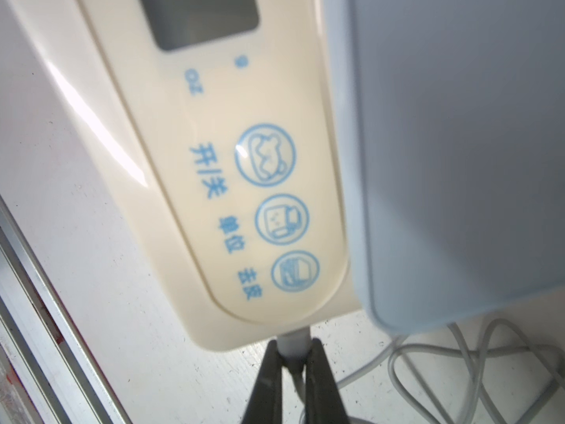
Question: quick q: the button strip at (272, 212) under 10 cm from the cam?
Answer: yes

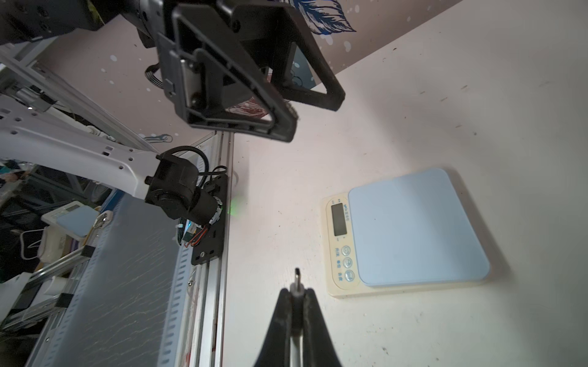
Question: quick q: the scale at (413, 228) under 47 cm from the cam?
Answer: yes

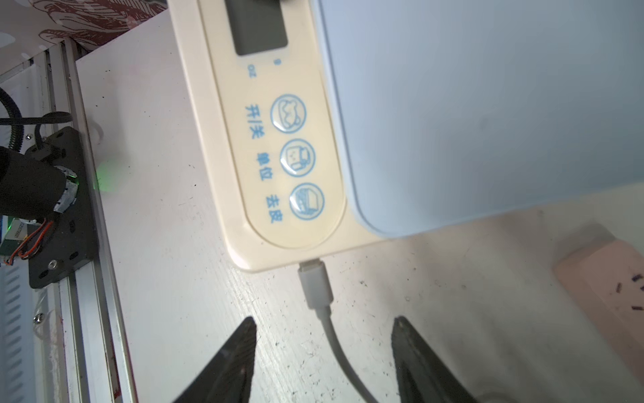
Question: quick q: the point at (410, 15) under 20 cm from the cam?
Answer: yes

